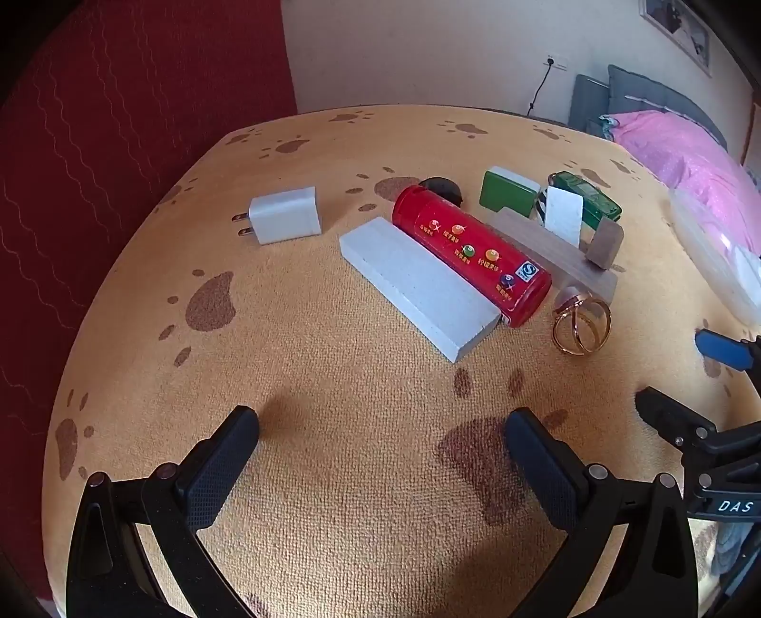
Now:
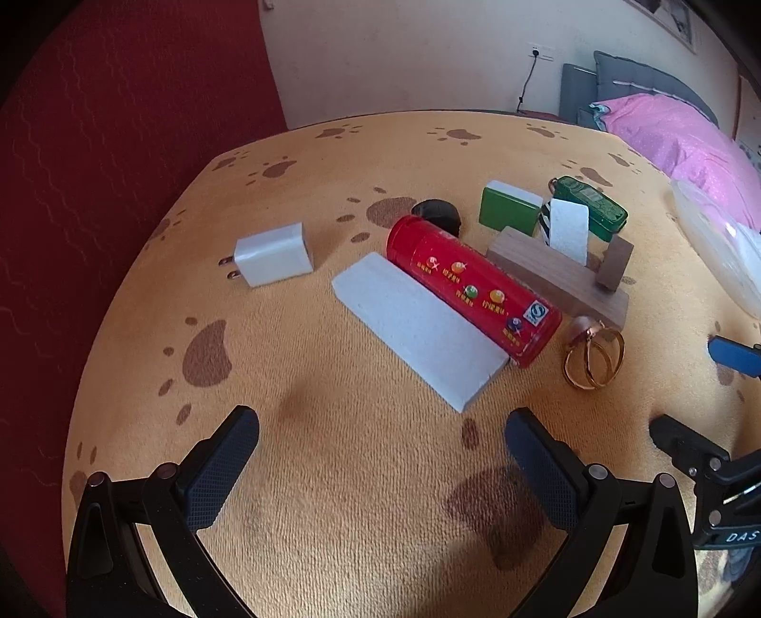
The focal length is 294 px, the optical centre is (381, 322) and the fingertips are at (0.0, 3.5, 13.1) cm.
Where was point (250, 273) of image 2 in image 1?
[261, 230]
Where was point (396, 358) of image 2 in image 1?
[395, 310]
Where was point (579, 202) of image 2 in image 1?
[575, 193]
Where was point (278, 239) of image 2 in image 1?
[292, 198]
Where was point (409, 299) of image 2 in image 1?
[410, 256]
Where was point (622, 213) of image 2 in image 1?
[616, 209]
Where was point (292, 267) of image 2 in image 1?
[302, 228]
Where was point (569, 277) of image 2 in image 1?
[561, 254]
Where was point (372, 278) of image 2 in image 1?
[377, 238]
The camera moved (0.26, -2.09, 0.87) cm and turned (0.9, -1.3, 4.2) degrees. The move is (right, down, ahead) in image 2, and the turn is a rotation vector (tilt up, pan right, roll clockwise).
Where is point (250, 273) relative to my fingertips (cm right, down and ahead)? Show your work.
Match in image 1: (261, 230)
Lens distortion: too large to triangulate
Depth ≈ 16.1 cm
Right of the camera ≈ -7.8 cm
Down from the camera ≈ -3.0 cm
Offset = (right, down, depth) - fingertips = (-7.8, -3.0, 16.1) - (0.0, 3.5, 13.1) = (-7.8, -6.5, 3.0) cm
If I closed now, would that point be between the fingertips? no
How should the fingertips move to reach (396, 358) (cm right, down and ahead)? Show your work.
Match in image 1: (395, 310)
Lens distortion: small
With the camera's turn undone = (395, 310) rotated by (-0.9, 1.3, -4.2) degrees = (401, 313)
Shift in y = 313 - 358 = -45 px
Pixels from centre = 313 - 322 = -9 px
Depth = (focal length · move down - pixels from centre · move ahead) / shift = (294 · (-2.09) - (-9) · 0.87) / (-45) = (-614.46 - (-7.83)) / (-45) = -606.63 / (-45) = 13.5 cm
Right of the camera = (x - centre x) · depth / focal length = (396 - 381) · 13.5 / 294 = 0.7 cm
Down from the camera = (y - centre y) · depth / focal length = (358 - 322) · 13.5 / 294 = 1.7 cm
Offset = (right, down, depth) - fingertips = (0.7, 1.7, 13.5) - (0.0, 3.5, 13.1) = (0.7, -1.8, 0.4) cm
If I closed now, would that point be between the fingertips? maybe
